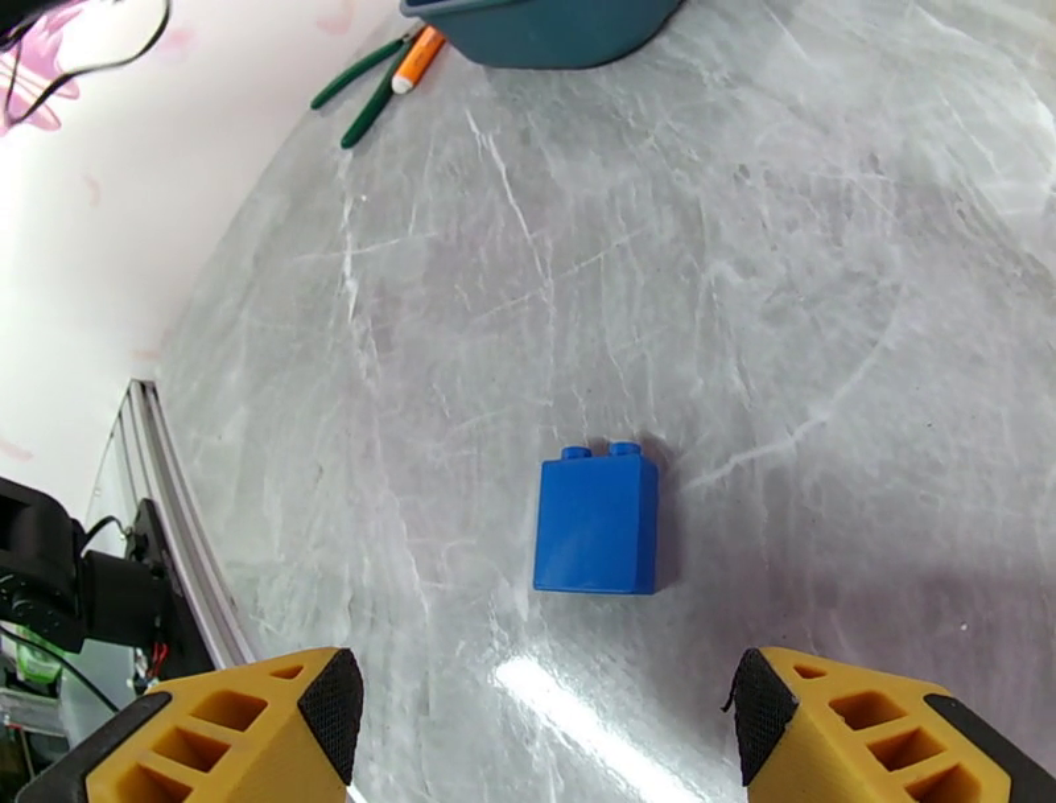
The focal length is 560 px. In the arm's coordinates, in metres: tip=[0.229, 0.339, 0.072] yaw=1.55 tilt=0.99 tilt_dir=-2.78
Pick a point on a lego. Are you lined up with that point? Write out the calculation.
Lego: at (595, 539)
Going straight down, the gripper lands at: (665, 658)
Gap right in the image ≈ -0.013 m
Gap up in the image ≈ 0.035 m
Image right, in the arm's axes = (cos(yaw), sin(yaw)) = (cos(1.55), sin(1.55)) = (0.021, 1.000)
Image up, in the arm's axes = (-sin(yaw), cos(yaw)) = (-1.000, 0.021)
Move = gap right × image right + gap up × image up = -0.013 × (0.021, 1.000) + 0.035 × (-1.000, 0.021) = (-0.035, -0.012) m
New position = tip + move = (0.229, 0.339) + (-0.035, -0.012) = (0.194, 0.327) m
Distance to move = √((-0.035)² + (-0.012)²) = 0.037 m
Lined up (within 0.02 m)? 0.037 ≥ 0.02, so no
